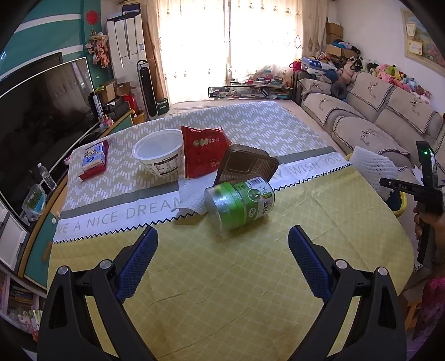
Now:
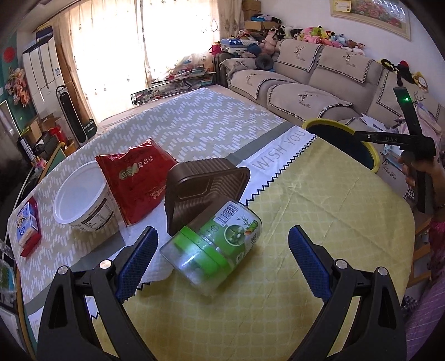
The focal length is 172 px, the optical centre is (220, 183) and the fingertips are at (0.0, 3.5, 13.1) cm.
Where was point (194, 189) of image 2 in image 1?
[240, 166]
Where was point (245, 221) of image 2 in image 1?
[263, 190]
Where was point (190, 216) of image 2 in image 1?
[231, 180]
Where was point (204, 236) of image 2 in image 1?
[236, 189]
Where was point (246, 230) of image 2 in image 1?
[262, 195]
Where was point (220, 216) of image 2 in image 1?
[249, 181]
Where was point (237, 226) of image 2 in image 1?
[257, 190]
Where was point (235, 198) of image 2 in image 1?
[265, 180]
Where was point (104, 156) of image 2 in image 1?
[187, 127]
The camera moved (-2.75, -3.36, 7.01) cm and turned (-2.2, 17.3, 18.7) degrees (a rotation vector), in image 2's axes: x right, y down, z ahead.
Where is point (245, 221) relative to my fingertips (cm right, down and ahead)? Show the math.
Match in image 1: (263, 190)
Lens distortion: small
Without the rotation = (263, 190) rotated by (2.2, -17.3, -18.7) degrees = (210, 178)
Parallax in y = 178 - 221 = -43 px
Pixels from centre = 178 - 183 = -5 px
Depth = (focal length * move down - pixels from centre * move ahead) / parallax = (172 * (-3.36) - (-5) * 7.01) / (-43) = (-577.92 - (-35.05)) / (-43) = -542.87 / (-43) = 12.6 cm
Right of the camera = (x - centre x) * depth / focal length = (245 - 220) * 12.6 / 172 = 1.8 cm
Down from the camera = (y - centre y) * depth / focal length = (221 - 183) * 12.6 / 172 = 2.8 cm
From the fingertips = (right, down, depth) - fingertips = (1.8, 2.8, 12.6) - (0.0, 3.5, 13.1) = (1.8, -0.7, -0.5) cm
Is that point where the fingertips would close? yes
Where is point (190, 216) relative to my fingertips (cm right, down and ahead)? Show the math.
Match in image 1: (231, 180)
Lens distortion: small
Without the rotation = (231, 180) rotated by (2.2, -17.3, -18.7) degrees = (176, 178)
Parallax in y = 178 - 216 = -38 px
Pixels from centre = 178 - 183 = -5 px
Depth = (focal length * move down - pixels from centre * move ahead) / parallax = (172 * (-3.36) - (-5) * 7.01) / (-38) = (-577.92 - (-35.05)) / (-38) = -542.87 / (-38) = 14.3 cm
Right of the camera = (x - centre x) * depth / focal length = (190 - 220) * 14.3 / 172 = -2.5 cm
Down from the camera = (y - centre y) * depth / focal length = (216 - 183) * 14.3 / 172 = 2.7 cm
From the fingertips = (right, down, depth) - fingertips = (-2.5, 2.7, 14.3) - (0.0, 3.5, 13.1) = (-2.5, -0.8, 1.2) cm
Is that point where the fingertips would close? maybe
